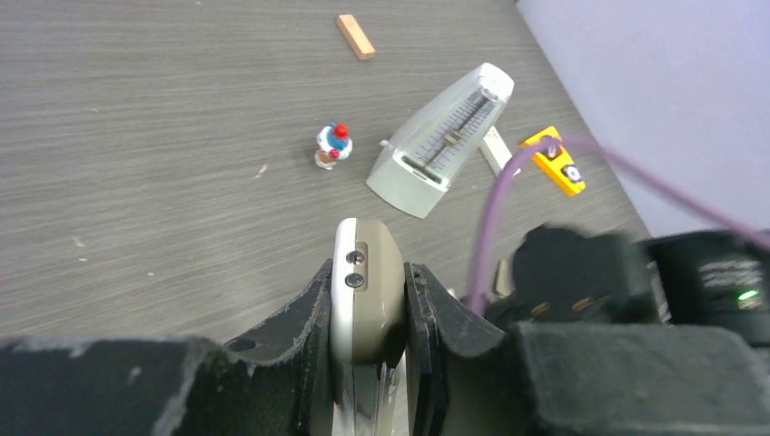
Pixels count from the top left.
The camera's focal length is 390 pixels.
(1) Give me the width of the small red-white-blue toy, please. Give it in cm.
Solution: about 4.1 centimeters
